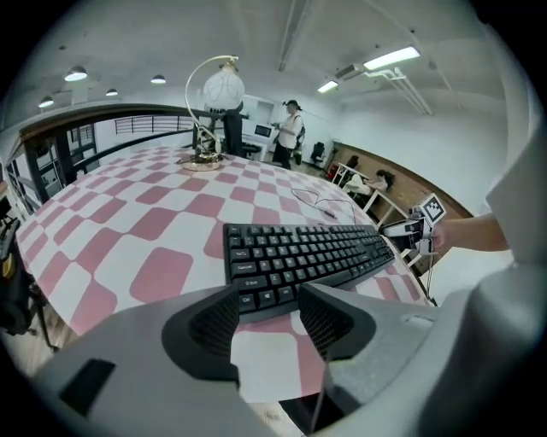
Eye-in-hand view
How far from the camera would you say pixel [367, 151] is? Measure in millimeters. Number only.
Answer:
3120
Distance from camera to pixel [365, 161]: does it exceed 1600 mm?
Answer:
Yes.
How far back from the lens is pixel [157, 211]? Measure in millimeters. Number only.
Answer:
215
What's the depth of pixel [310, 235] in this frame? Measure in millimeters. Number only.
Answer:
234
